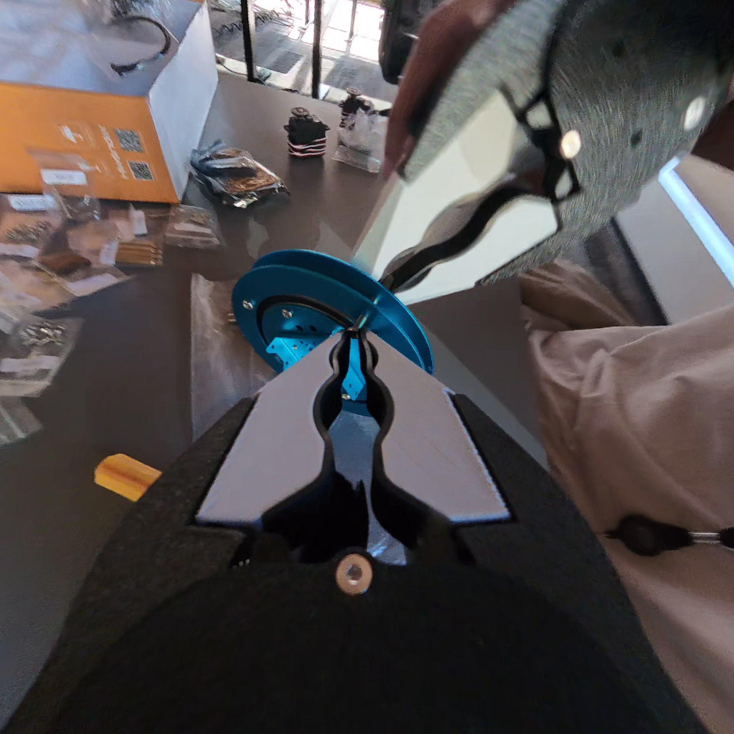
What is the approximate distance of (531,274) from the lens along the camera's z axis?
49.0cm

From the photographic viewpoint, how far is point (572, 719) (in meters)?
0.040

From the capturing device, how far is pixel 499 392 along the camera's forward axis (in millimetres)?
273

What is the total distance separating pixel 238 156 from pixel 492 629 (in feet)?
1.395

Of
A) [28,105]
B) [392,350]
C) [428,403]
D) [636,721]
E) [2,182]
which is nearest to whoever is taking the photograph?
[636,721]

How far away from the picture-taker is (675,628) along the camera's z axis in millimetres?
249

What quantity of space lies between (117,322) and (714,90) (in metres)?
0.335

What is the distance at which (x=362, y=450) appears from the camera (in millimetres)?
224

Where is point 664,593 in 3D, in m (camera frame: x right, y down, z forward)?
(0.227, 0.173, 0.259)

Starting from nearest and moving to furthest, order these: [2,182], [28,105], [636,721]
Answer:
[636,721] < [28,105] < [2,182]

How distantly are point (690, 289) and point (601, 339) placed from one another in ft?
5.225

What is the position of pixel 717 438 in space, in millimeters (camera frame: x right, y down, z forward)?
(280, 57, 271)

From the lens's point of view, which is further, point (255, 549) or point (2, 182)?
point (2, 182)

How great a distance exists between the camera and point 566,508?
67mm

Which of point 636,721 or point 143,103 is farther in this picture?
point 143,103

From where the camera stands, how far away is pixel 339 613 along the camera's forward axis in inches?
1.88

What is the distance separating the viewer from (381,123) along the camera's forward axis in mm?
454

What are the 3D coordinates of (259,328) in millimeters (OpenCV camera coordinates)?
(-60, -22, 180)

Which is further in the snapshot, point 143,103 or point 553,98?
point 143,103

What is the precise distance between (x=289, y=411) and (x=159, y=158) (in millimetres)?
315

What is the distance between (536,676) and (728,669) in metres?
0.322

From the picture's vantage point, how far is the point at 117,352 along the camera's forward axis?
22.5 cm

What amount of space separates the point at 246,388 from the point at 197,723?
205 mm
